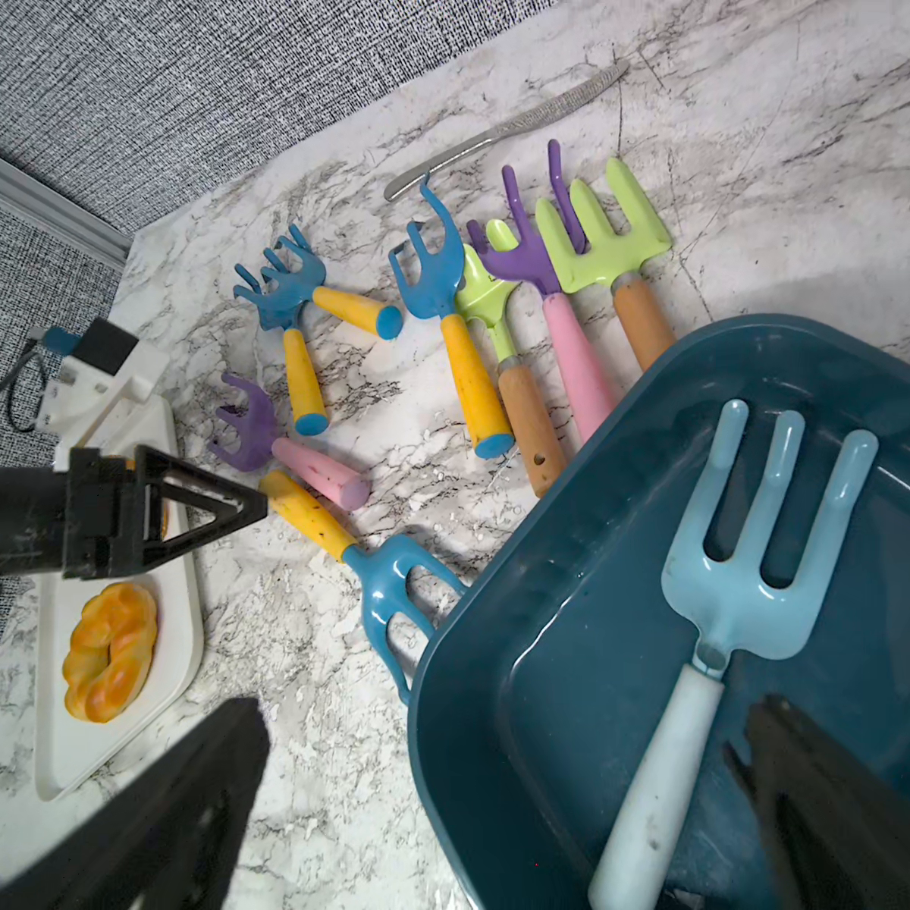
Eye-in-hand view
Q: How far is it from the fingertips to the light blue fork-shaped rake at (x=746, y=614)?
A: The gap between the jaw tips and the light blue fork-shaped rake at (x=746, y=614) is about 17.2 cm.
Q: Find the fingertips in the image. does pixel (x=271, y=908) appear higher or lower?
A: In the image, pixel (x=271, y=908) appears lower than the fingertips.
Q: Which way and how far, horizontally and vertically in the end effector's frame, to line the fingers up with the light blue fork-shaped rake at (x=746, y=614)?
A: The alignment correction needed for the light blue fork-shaped rake at (x=746, y=614) in the gripper's own frame is 10.7 cm right and 7.8 cm down.
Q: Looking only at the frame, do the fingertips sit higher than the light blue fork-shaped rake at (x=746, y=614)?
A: No.
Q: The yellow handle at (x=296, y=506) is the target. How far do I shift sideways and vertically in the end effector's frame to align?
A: To center the yellow handle at (x=296, y=506) on the tool axis, the gripper moves 15.6 cm left and 12.2 cm down.
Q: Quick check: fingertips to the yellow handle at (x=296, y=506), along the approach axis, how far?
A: The forward distance from the fingertips along the gripper's axis to the yellow handle at (x=296, y=506) is 25.6 cm.
